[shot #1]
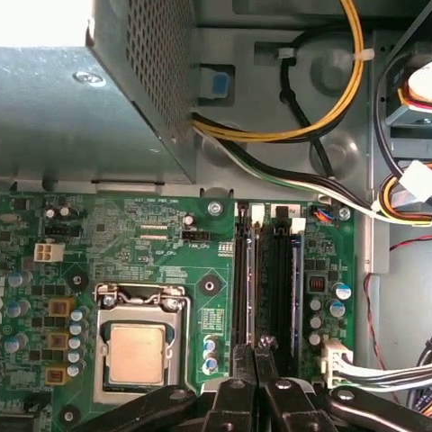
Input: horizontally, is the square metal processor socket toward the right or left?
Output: left
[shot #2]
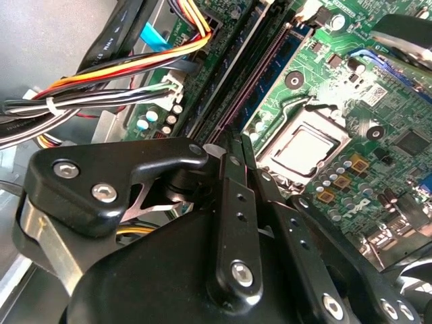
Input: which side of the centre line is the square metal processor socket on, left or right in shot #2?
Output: right
